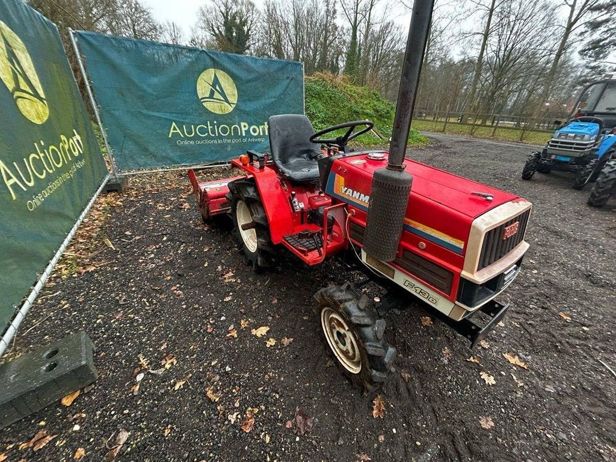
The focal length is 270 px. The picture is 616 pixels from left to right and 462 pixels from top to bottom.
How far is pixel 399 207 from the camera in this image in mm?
1402

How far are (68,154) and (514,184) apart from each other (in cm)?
829

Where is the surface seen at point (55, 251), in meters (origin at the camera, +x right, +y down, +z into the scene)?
(-2.54, 0.21, 2.70)

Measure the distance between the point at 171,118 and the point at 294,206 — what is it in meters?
4.06

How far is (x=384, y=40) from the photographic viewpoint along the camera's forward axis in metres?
19.4

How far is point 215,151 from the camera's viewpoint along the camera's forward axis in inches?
229

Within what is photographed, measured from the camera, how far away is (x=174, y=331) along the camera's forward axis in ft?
7.09

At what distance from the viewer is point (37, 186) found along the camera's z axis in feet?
8.42

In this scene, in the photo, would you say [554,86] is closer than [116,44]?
No

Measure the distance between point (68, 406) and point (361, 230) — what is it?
83.7 inches

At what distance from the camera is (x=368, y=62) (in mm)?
19391

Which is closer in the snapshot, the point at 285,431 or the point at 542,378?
the point at 285,431

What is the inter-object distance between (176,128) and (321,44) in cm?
1721

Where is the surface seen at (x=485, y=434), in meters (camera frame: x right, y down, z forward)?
(1.05, 1.20, 1.59)

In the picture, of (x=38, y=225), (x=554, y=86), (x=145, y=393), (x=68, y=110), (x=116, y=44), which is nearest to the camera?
(x=145, y=393)

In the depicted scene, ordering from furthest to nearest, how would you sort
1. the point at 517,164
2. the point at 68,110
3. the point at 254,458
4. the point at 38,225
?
the point at 517,164 > the point at 68,110 > the point at 38,225 > the point at 254,458

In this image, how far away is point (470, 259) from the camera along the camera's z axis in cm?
135

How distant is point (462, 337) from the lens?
2.21 m

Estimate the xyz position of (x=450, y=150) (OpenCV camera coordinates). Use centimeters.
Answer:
(578, -327, 1088)

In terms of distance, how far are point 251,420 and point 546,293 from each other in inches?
119

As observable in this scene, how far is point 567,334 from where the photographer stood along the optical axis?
227cm

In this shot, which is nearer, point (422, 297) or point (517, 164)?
point (422, 297)

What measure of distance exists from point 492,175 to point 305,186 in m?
6.54
